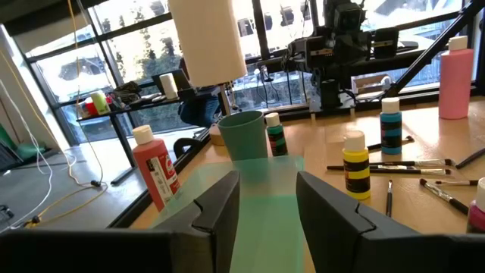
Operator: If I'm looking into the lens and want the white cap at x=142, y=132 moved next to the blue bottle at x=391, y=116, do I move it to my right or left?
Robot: left
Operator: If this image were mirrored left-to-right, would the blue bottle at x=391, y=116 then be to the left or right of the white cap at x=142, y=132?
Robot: left
